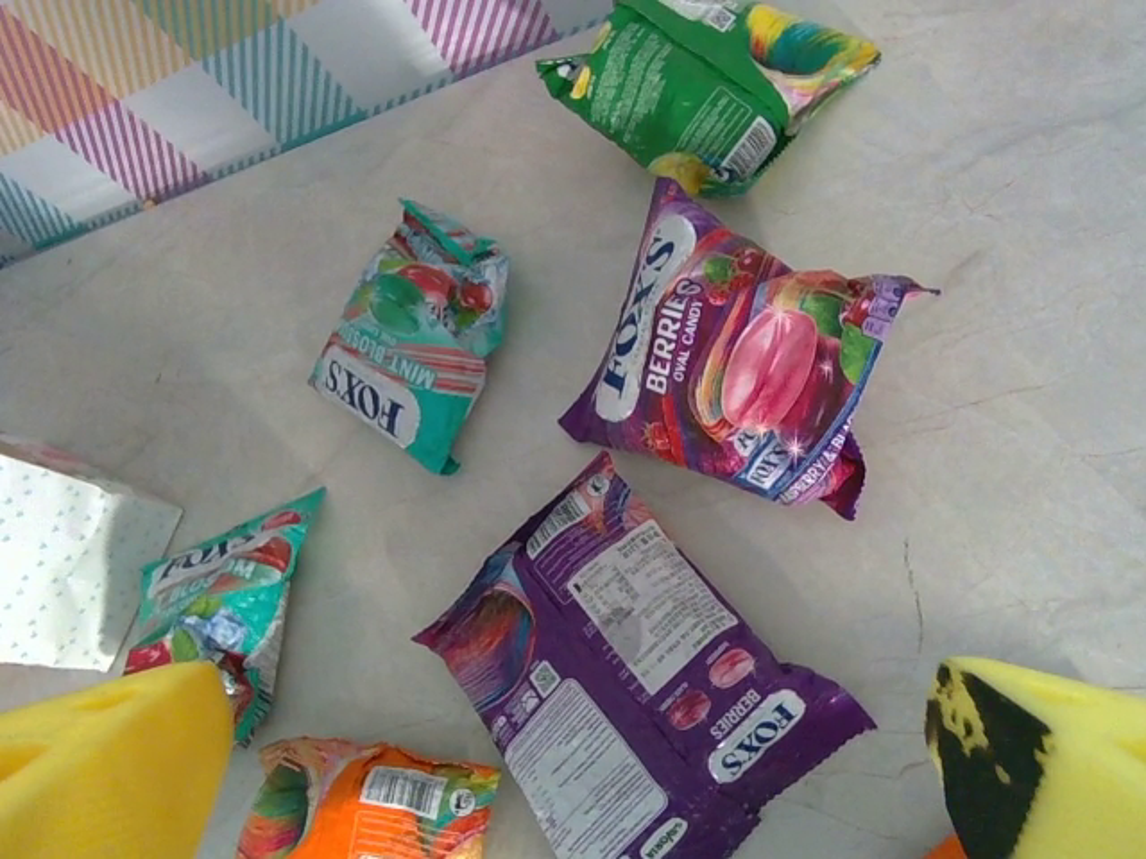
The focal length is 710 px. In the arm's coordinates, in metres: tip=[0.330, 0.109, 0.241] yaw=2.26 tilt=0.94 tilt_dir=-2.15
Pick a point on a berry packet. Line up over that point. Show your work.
Berry packet: at (647, 723)
Going straight down, the gripper lands at: (781, 728)
Gap right in the image: about -0.050 m
Gap up in the image: about 0.002 m
Image right, in the arm's axes = (cos(yaw), sin(yaw)) = (cos(2.26), sin(2.26)) = (-0.636, 0.772)
Image up, in the arm's axes = (-sin(yaw), cos(yaw)) = (-0.772, -0.636)
Move = gap right * image right + gap up * image up = -0.050 * (-0.636, 0.772) + 0.002 * (-0.772, -0.636) = (0.030, -0.040) m
New position = tip + move = (0.330, 0.109) + (0.030, -0.040) = (0.360, 0.069) m
Distance to move = sqrt(0.030^2 + (-0.040)^2) = 0.050 m
Lined up before moving (within 0.02 m)? 0.050 >= 0.02, so no
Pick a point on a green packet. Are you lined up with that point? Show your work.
Green packet: at (702, 88)
Going straight down, the gripper lands at: (781, 728)
Gap right in the image: about 0.005 m (measured in the arm's xy plane; from this camera angle, the point appears left of the landing spot)
Gap up in the image: about 0.294 m
Image right, in the arm's axes = (cos(yaw), sin(yaw)) = (cos(2.26), sin(2.26)) = (-0.636, 0.772)
Image up, in the arm's axes = (-sin(yaw), cos(yaw)) = (-0.772, -0.636)
Move = gap right * image right + gap up * image up = 0.005 * (-0.636, 0.772) + 0.294 * (-0.772, -0.636) = (-0.230, -0.183) m
New position = tip + move = (0.330, 0.109) + (-0.230, -0.183) = (0.100, -0.074) m
Distance to move = sqrt((-0.230)^2 + (-0.183)^2) = 0.294 m
Lined up (within 0.02 m)? 0.294 >= 0.02, so no
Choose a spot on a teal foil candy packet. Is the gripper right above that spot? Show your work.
Teal foil candy packet: at (407, 349)
Going straight down, the gripper lands at: (781, 728)
Gap right in the image: about -0.170 m
Gap up in the image: about 0.193 m
Image right, in the arm's axes = (cos(yaw), sin(yaw)) = (cos(2.26), sin(2.26)) = (-0.636, 0.772)
Image up, in the arm's axes = (-sin(yaw), cos(yaw)) = (-0.772, -0.636)
Move = gap right * image right + gap up * image up = -0.170 * (-0.636, 0.772) + 0.193 * (-0.772, -0.636) = (-0.041, -0.254) m
New position = tip + move = (0.330, 0.109) + (-0.041, -0.254) = (0.289, -0.145) m
Distance to move = sqrt((-0.041)^2 + (-0.254)^2) = 0.257 m
Lined up (within 0.02 m)? 0.257 >= 0.02, so no
